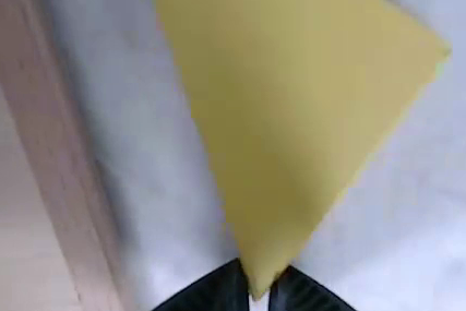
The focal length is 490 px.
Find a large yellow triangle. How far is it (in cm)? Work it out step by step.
Position in the image: (302, 66)
Endpoints: (196, 120), (439, 39)
Size in pixels = √((439 − 196)² + (120 − 39)²) = 256 px
Actual size ≈ 5.1 cm
Distance = focal length × actual size ÷ size in pixels = 490 × 5.1 ÷ 256 = 9.8 cm
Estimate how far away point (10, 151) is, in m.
0.11
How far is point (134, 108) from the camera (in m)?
0.10
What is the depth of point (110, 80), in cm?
10.0
